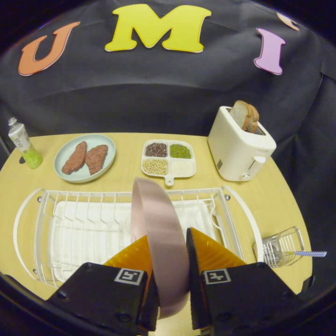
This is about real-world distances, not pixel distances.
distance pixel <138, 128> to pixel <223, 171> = 39.4 cm
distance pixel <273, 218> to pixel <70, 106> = 85.1 cm
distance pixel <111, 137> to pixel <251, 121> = 47.7 cm
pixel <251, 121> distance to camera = 33.6 cm
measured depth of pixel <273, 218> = 33.9 cm
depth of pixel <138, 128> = 60.1 cm
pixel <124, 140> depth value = 52.3 cm
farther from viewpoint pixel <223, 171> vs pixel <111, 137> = pixel <111, 137>
